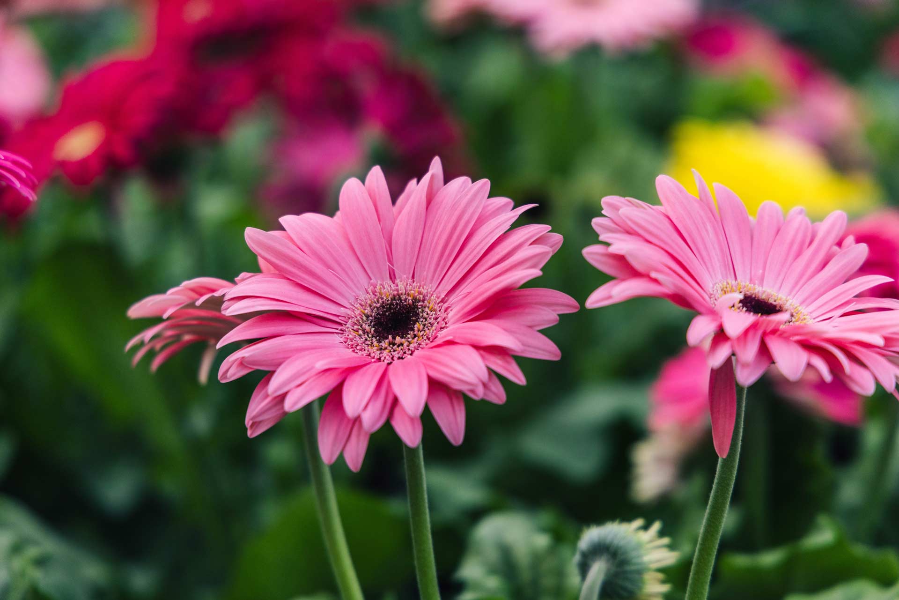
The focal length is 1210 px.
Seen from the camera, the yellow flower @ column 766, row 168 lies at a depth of 567mm.
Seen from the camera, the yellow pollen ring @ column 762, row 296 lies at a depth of 288mm.
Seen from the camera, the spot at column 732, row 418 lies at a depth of 262mm.
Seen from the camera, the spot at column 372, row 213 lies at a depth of 289mm.
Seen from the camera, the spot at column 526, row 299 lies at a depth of 272mm.
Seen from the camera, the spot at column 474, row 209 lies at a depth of 282mm.
